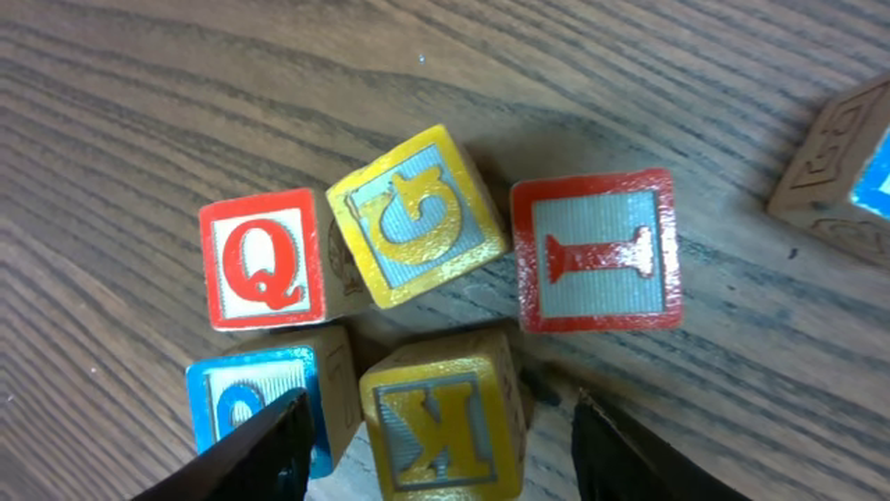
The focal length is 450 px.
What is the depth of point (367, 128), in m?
0.126
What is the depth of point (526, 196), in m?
0.087
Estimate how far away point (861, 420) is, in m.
0.101
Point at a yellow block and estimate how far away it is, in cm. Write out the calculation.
Location: (415, 213)
Edges: (350, 249), (482, 183)
Apparent span = sqrt((482 - 350)^2 + (249 - 183)^2) = 148 px
Real span ≈ 3.0 cm
Distance = focal length * real span / apparent span = 450 * 3.0 / 148 = 9.1 cm
